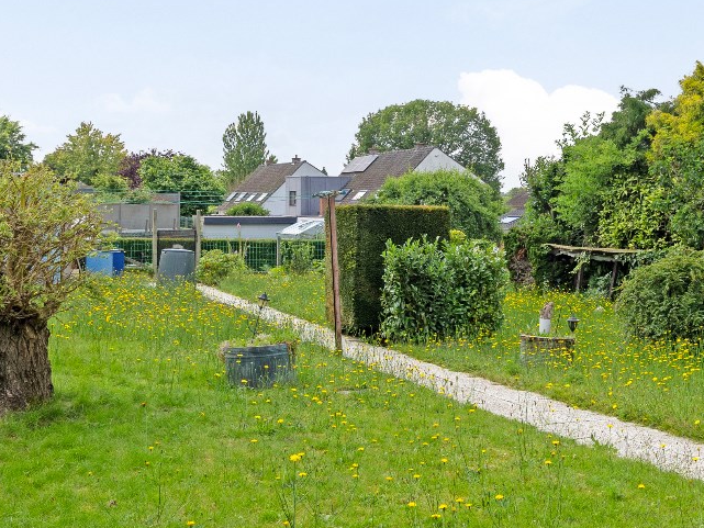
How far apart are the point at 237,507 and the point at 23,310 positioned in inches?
112

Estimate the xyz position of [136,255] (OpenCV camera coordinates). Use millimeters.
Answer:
(-6260, -333, 26889)

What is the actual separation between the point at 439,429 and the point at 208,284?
15.0m

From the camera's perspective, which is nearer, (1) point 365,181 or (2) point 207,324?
(2) point 207,324

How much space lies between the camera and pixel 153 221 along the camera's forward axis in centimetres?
2154

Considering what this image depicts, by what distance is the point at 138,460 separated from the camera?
6.27 metres

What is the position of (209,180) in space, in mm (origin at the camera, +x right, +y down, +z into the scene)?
(-9132, -5656, 58488)

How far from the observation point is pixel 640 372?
9119mm

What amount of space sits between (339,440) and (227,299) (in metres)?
11.0

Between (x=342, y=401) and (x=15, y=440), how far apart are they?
2.68 meters

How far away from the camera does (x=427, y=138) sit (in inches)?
2981

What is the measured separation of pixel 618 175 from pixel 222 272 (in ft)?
33.9

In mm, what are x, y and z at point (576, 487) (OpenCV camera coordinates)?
(1437, 1419, 5372)

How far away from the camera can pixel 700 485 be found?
208 inches

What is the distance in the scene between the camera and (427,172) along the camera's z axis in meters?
25.0

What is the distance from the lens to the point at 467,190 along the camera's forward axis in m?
24.7

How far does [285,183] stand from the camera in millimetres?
65668

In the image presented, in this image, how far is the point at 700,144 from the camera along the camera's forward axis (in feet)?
41.9

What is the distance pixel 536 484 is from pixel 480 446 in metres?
1.06
